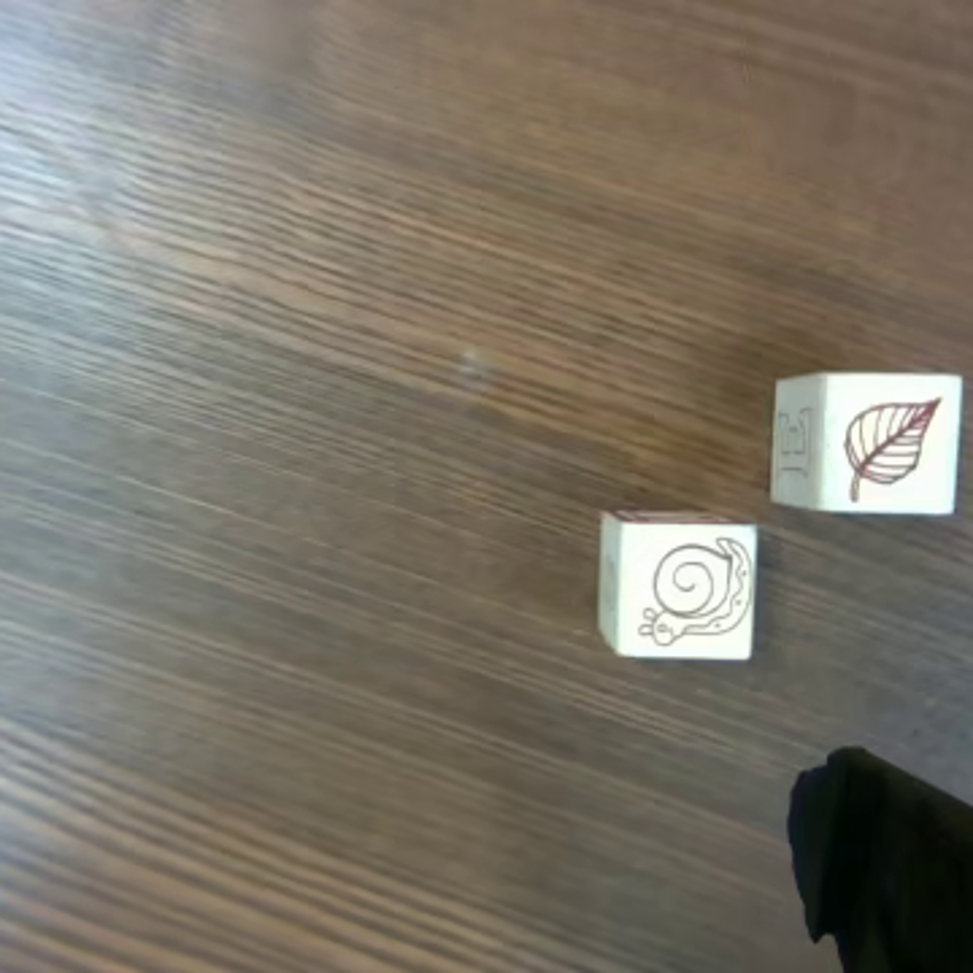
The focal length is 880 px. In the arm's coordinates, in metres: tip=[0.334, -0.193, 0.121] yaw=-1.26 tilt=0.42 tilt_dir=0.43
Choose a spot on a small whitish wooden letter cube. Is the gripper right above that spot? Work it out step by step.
Small whitish wooden letter cube: at (674, 555)
Going straight down, the gripper lands at: (422, 600)
Gap right in the image ≈ 0.056 m
Gap up in the image ≈ 0.015 m
Image right, in the arm's axes = (cos(yaw), sin(yaw)) = (cos(-1.26), sin(-1.26)) = (0.306, -0.952)
Image up, in the arm's axes = (-sin(yaw), cos(yaw)) = (0.952, 0.306)
Move = gap right * image right + gap up * image up = 0.056 * (0.306, -0.952) + 0.015 * (0.952, 0.306) = (0.031, -0.049) m
Target = tip + move = (0.334, -0.193) + (0.031, -0.049) = (0.365, -0.242) m
Length of the move = sqrt(0.031^2 + (-0.049)^2) = 0.058 m
Lined up (within 0.02 m)? 0.058 >= 0.02, so no
